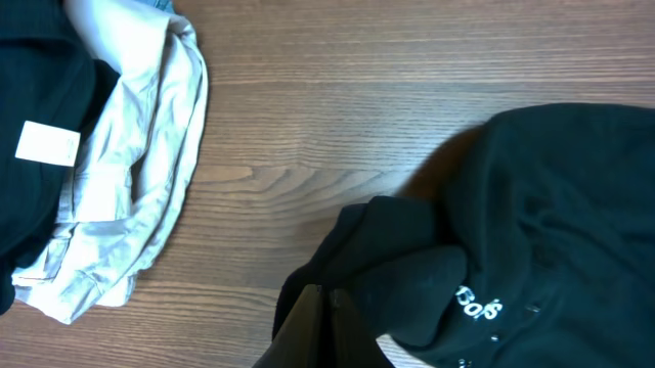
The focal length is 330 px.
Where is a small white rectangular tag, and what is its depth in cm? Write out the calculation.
Pixel: (48, 143)
Edges: (44, 162), (52, 127)
Apparent size = √((52 - 44)² + (162 - 127)²) = 36 px
Actual size ≈ 2.6 cm
Distance = focal length × actual size / apparent size = 330 × 2.6 / 36 = 23.8 cm
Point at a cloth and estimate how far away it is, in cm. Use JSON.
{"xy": [121, 199], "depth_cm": 27.4}
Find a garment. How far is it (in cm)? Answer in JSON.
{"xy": [57, 85], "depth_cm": 24.6}
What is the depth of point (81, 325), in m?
0.351
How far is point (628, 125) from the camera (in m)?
0.275
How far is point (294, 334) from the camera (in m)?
0.065
